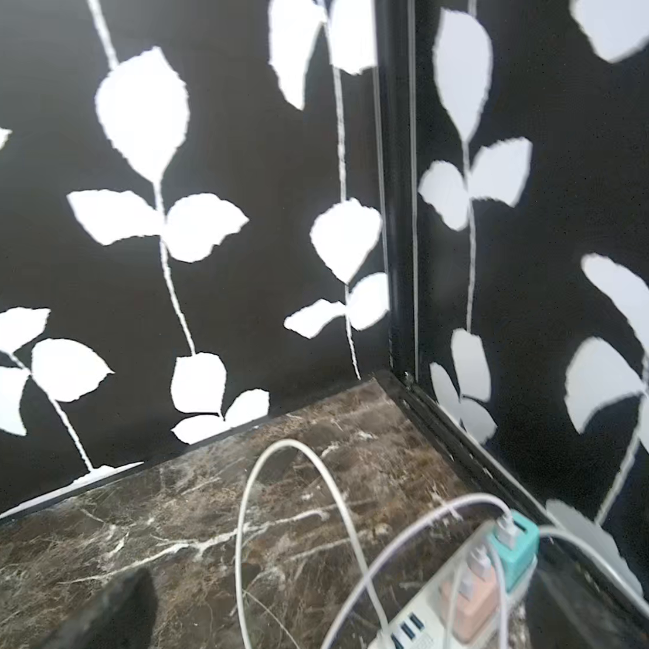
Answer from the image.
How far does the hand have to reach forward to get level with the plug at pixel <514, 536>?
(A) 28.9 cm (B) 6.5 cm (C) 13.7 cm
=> (C) 13.7 cm
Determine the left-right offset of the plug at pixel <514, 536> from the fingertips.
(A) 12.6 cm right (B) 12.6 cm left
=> (A) 12.6 cm right
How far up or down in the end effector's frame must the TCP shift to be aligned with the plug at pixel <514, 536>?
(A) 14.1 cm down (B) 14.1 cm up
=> (A) 14.1 cm down
